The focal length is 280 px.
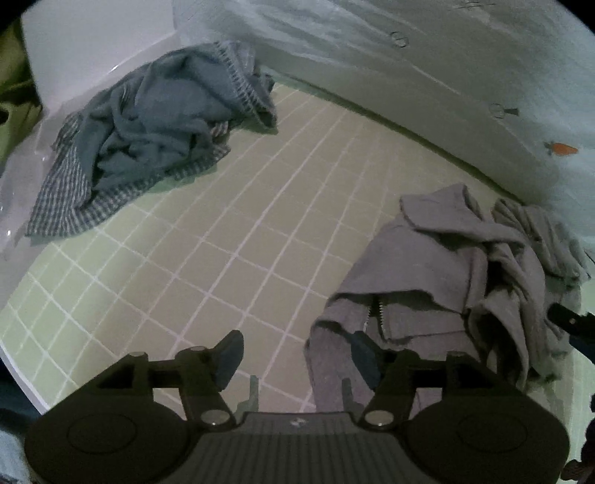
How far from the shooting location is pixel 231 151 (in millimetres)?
343

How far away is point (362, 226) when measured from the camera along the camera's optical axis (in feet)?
1.024

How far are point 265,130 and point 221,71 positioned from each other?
0.124 metres

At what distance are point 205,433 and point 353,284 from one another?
0.212m

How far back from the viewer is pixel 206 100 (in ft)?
1.082

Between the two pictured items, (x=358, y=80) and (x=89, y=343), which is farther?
(x=358, y=80)

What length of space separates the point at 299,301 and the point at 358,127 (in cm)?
34.4

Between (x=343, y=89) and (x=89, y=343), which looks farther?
(x=343, y=89)

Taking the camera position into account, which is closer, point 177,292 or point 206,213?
point 177,292

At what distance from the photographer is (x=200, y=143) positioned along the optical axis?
12.04 inches

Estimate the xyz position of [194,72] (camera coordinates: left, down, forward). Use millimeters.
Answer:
(158, -298, 325)

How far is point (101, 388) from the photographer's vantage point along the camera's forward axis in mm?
65

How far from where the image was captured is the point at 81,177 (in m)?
0.256

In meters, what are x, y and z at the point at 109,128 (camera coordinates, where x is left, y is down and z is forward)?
(0.241, -0.178, 0.261)

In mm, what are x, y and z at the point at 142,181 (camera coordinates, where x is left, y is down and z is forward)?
(190, -106, 291)

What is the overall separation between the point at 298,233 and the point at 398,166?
22.2cm

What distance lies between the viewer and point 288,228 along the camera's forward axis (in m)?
0.292

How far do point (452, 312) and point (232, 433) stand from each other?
276 mm

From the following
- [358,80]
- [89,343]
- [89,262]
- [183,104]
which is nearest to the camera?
[89,343]

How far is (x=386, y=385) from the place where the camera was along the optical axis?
2.93 inches

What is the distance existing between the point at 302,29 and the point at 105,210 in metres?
0.433

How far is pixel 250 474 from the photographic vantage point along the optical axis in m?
0.042

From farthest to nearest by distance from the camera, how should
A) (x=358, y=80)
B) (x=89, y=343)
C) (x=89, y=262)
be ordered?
1. (x=358, y=80)
2. (x=89, y=262)
3. (x=89, y=343)
